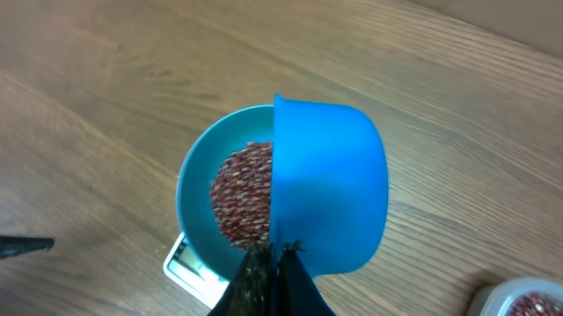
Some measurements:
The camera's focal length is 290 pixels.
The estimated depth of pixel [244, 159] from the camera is 31 cm.
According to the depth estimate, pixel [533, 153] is 33 cm from the camera.
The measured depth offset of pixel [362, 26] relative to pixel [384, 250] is 7 cm.
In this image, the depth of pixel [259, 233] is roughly 29 cm.
